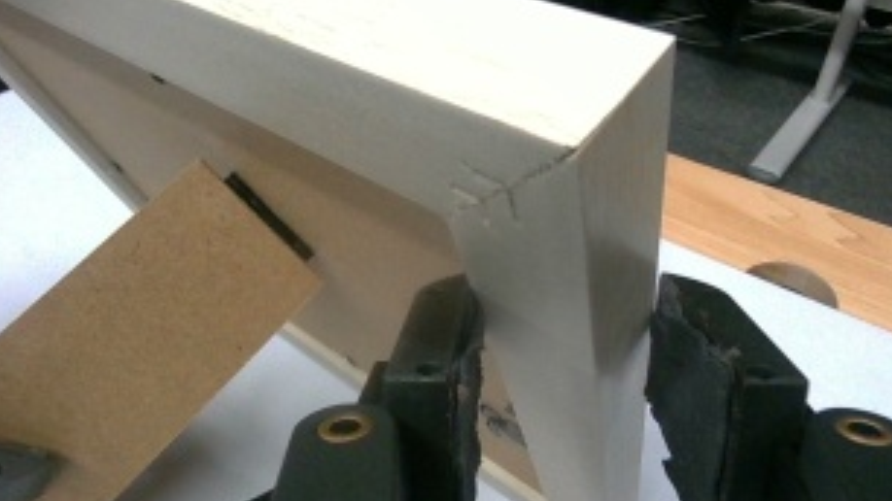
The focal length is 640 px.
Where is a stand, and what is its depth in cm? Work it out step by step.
Position in the image: (106, 345)
Opposite edges: (1, 334), (132, 483)
Span in pixels = sqrt((132 - 1)^2 + (483 - 334)^2) = 198 px
Real span ≈ 5.4 cm
Depth = focal length * real span / span in pixels = 640 * 5.4 / 198 = 17.5 cm
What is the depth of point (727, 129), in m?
1.488
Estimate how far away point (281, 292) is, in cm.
19.4
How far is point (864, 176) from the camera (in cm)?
135.2
